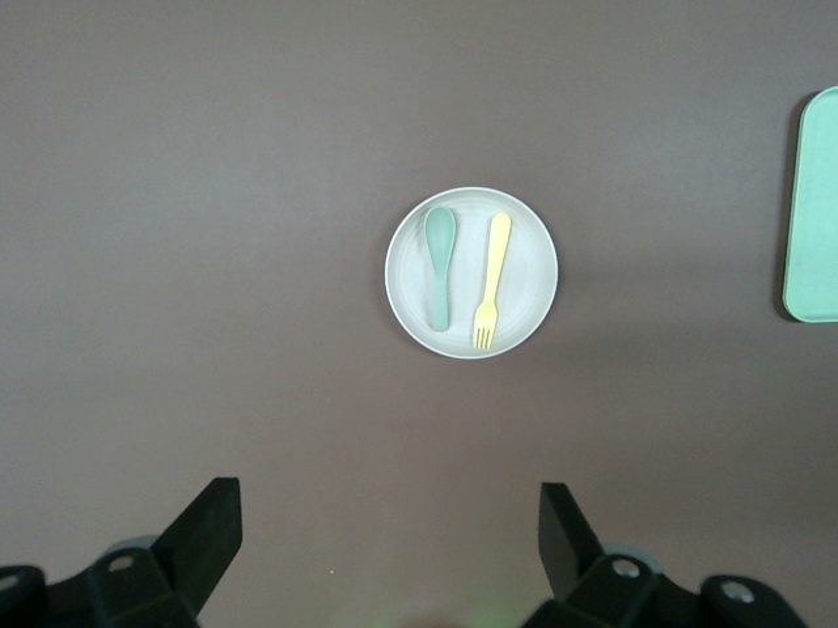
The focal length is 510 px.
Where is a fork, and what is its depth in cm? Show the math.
Position in the image: (491, 278)
Edge pixels: (481, 348), (501, 212)
Size in pixels = √((501 - 481)² + (348 - 212)²) = 137 px
True size ≈ 16.3 cm
Depth = focal length · true size / size in pixels = 510 · 16.3 / 137 = 60.7 cm
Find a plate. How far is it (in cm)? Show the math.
Position in the image: (528, 281)
Edge pixels: (384, 273), (557, 273)
Size in pixels = 557 - 384 = 173 px
True size ≈ 20.3 cm
Depth = focal length · true size / size in pixels = 510 · 20.3 / 173 = 59.8 cm
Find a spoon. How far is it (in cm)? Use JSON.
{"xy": [437, 266], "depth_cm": 59.6}
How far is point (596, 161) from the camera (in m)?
0.586
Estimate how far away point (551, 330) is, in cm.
62.3
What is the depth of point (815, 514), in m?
0.657
